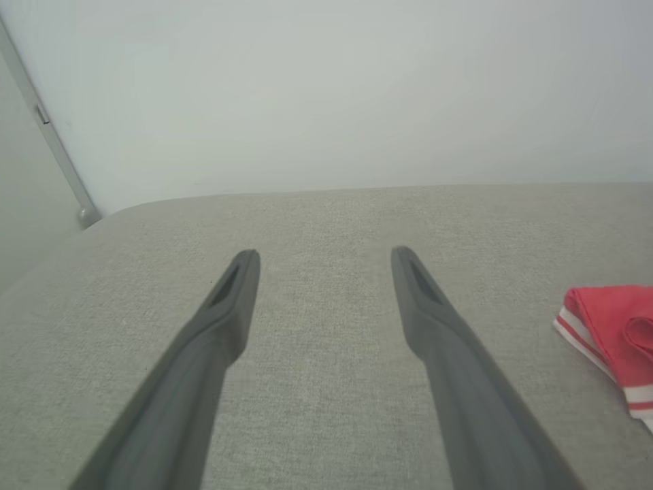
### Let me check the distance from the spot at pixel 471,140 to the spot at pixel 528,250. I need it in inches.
14.7

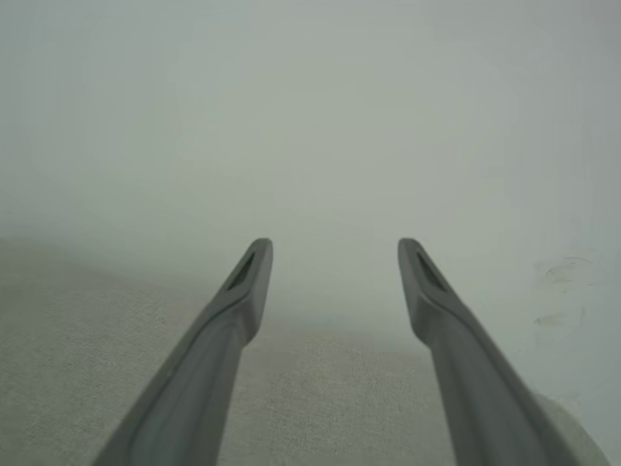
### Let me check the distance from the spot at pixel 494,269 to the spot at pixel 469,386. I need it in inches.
21.3

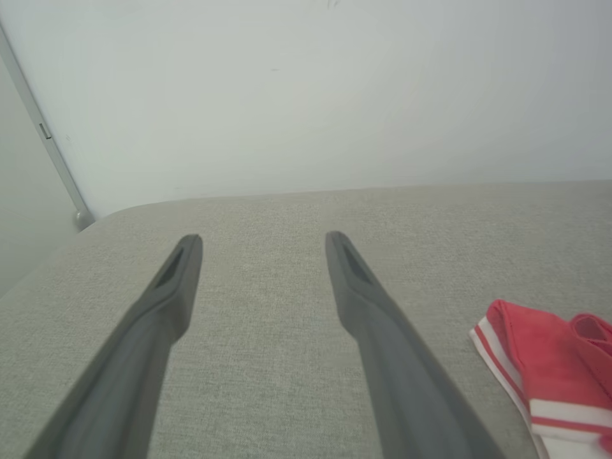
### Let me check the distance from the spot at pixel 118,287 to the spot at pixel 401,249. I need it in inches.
11.7

